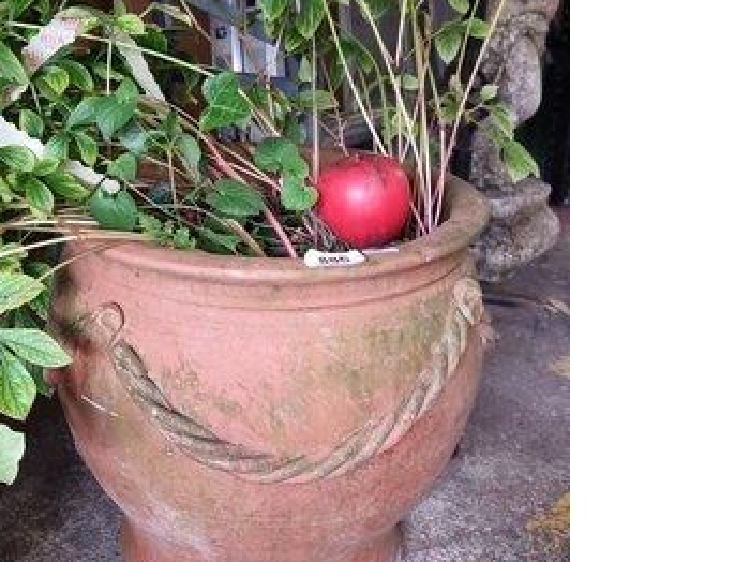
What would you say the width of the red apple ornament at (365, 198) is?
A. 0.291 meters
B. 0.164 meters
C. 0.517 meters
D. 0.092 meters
D.
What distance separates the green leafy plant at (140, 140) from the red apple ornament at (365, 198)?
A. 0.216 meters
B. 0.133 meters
A.
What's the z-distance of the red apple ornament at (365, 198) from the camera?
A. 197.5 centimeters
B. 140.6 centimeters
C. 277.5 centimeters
B.
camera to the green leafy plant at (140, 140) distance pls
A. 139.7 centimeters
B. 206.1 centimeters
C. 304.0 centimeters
A.
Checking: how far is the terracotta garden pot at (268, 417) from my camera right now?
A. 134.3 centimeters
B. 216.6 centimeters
A.
